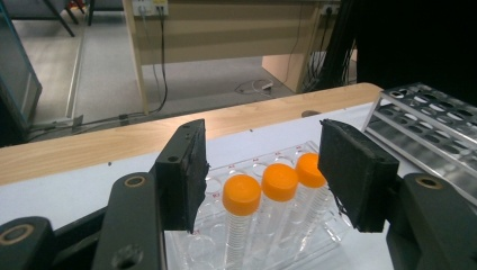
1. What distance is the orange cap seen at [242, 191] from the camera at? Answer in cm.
13.2 cm
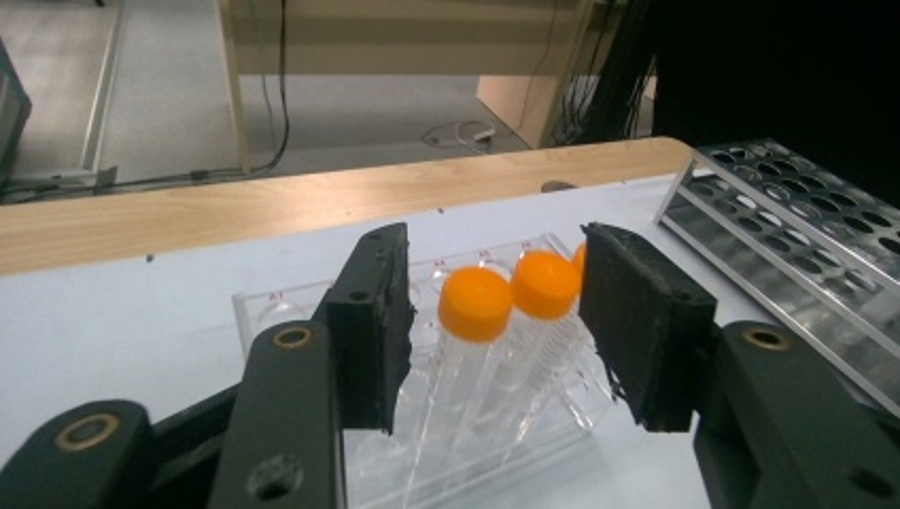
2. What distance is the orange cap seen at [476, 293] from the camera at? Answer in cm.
13.0 cm
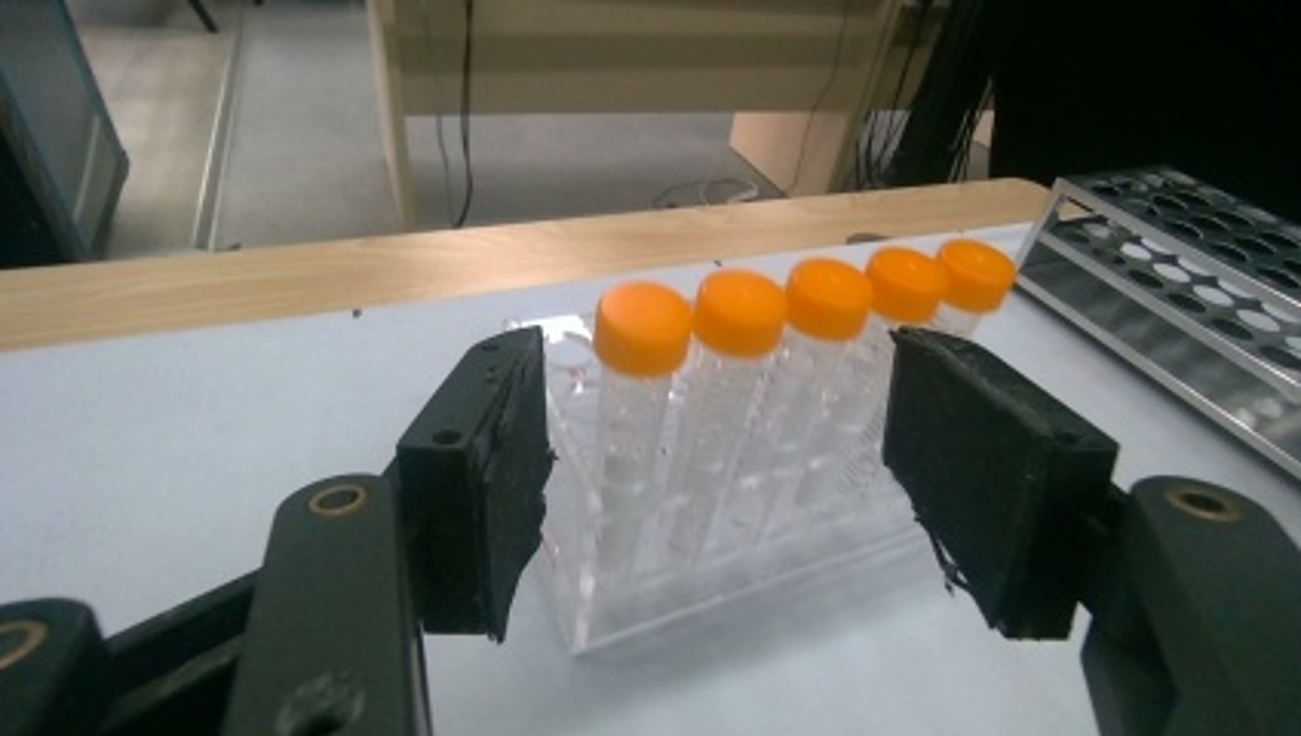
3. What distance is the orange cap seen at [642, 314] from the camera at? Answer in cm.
15.1 cm
